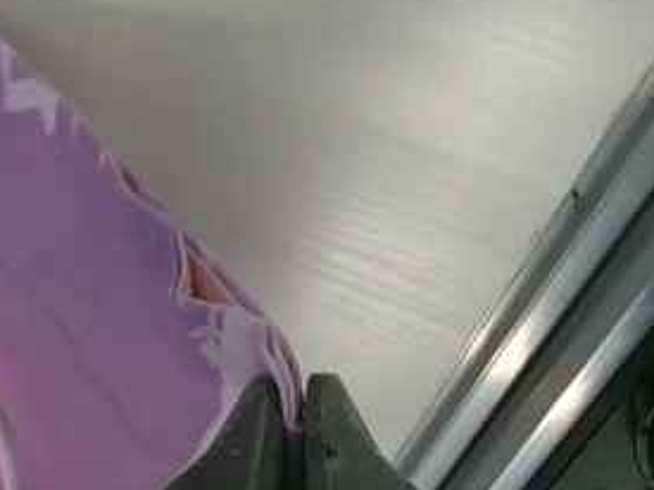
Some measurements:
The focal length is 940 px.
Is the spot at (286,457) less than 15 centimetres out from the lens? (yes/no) yes
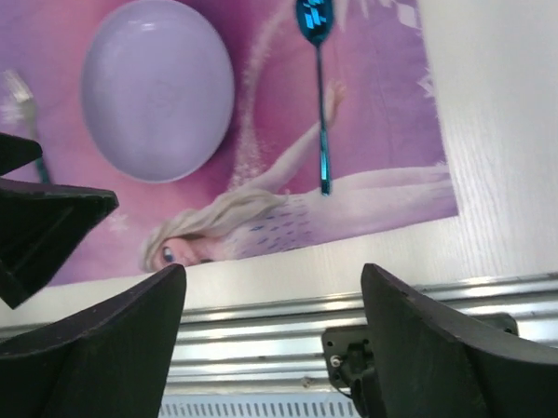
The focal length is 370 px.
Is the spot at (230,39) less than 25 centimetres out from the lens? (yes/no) no
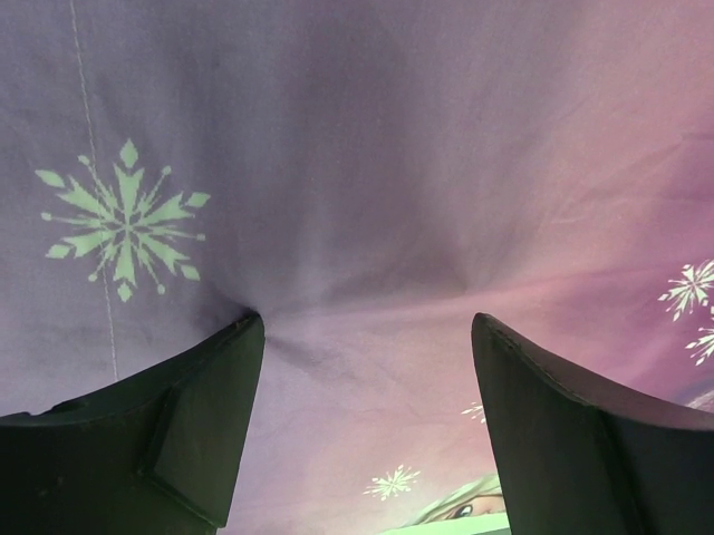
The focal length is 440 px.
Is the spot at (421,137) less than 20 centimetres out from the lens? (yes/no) yes
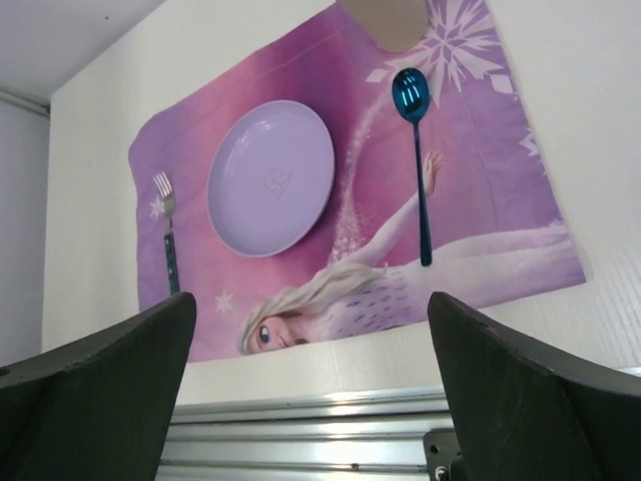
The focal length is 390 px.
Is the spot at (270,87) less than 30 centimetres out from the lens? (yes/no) no
